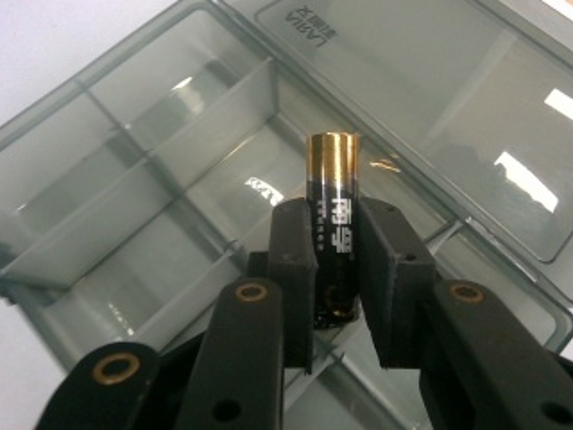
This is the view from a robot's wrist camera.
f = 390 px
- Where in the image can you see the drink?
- I can't tell, because I don't see any drink.
